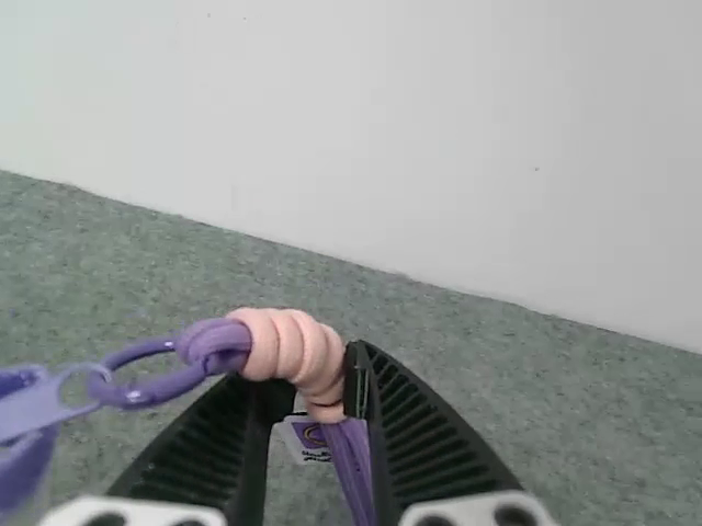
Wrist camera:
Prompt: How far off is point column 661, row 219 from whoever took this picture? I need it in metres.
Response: It's about 0.399 m away.

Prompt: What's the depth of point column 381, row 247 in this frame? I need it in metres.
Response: Around 0.443 m.

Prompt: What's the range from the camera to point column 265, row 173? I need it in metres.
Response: Around 0.410 m.

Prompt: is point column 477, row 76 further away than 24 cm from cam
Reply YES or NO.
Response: YES.

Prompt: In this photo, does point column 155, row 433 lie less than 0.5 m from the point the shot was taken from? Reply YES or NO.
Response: YES.

